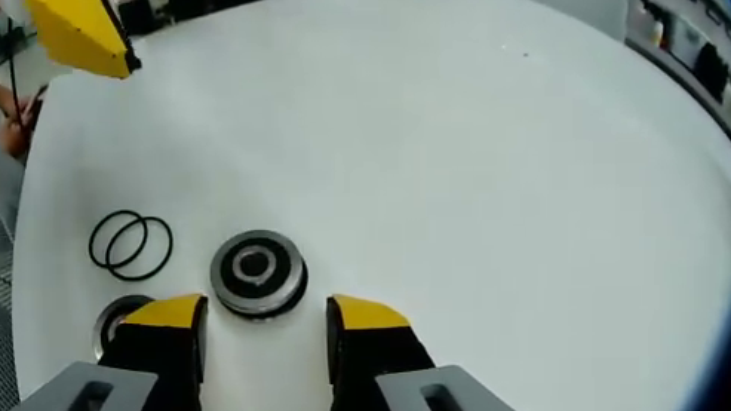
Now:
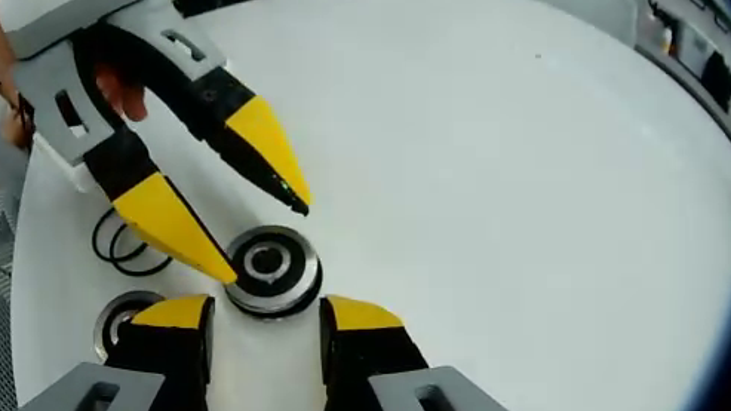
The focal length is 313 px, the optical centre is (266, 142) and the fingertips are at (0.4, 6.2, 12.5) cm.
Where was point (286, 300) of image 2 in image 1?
[273, 301]
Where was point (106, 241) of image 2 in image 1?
[101, 247]
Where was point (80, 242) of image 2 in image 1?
[77, 249]
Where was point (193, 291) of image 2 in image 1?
[185, 292]
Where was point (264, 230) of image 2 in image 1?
[252, 235]
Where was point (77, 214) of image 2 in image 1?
[74, 220]
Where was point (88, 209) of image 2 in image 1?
[84, 216]
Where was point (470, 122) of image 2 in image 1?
[457, 123]
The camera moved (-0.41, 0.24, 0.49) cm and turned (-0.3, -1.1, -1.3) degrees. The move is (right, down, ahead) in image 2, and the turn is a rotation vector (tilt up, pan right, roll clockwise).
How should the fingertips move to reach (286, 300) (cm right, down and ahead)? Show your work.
Match in image 1: (273, 301)
Lens distortion: too large to triangulate
Estimated depth ≈ 11.0 cm
Right of the camera ≈ 0.8 cm
Down from the camera ≈ 6.1 cm
From the fingertips = (right, down, depth) - fingertips = (0.8, 6.1, 11.0) - (0.4, 6.2, 12.5) = (0.4, -0.1, -1.5) cm
Between the fingers? yes
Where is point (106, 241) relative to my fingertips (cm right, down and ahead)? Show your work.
Match in image 1: (101, 247)
Lens distortion: too large to triangulate
Estimated depth ≈ 16.4 cm
Right of the camera ≈ -9.6 cm
Down from the camera ≈ 5.9 cm
From the fingertips = (right, down, depth) - fingertips = (-9.6, 5.9, 16.4) - (0.4, 6.2, 12.5) = (-10.0, -0.3, 3.9) cm
Between the fingers? no
